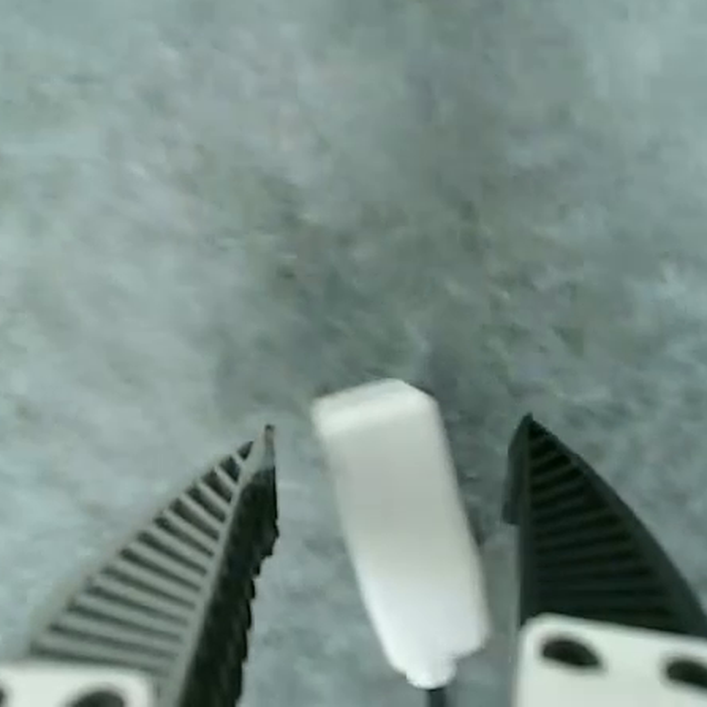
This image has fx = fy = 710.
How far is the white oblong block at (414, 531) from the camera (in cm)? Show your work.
Actual size: about 2.3 cm
Edges: (347, 551), (467, 517)
Apparent size = sqrt((467 - 347)^2 + (551 - 517)^2) = 125 px
Depth = focal length * actual size / apparent size = 710 * 2.3 / 125 = 13.1 cm
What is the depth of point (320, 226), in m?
0.158
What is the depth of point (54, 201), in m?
0.162
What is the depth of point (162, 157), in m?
0.160
